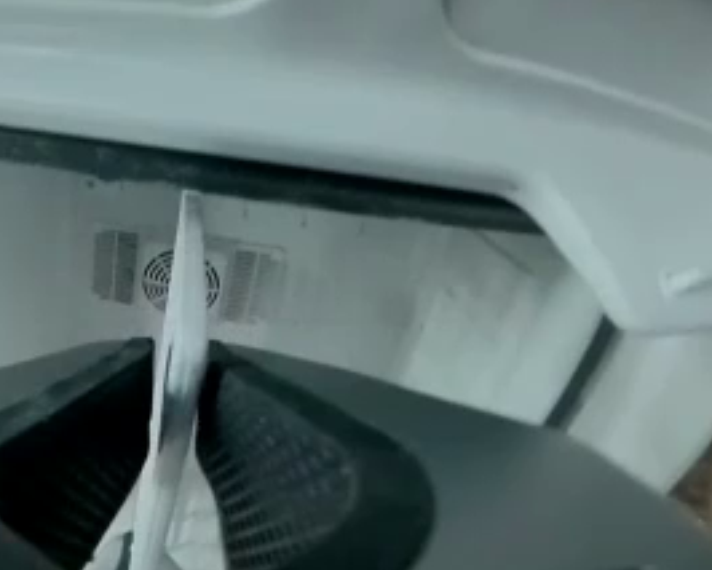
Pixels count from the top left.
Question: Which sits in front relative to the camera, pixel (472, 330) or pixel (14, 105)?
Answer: pixel (14, 105)

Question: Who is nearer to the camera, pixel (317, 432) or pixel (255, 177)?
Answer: pixel (317, 432)

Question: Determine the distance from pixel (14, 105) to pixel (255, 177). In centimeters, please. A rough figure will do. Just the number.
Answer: 7

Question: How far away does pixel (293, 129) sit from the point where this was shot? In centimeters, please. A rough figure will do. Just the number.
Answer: 9

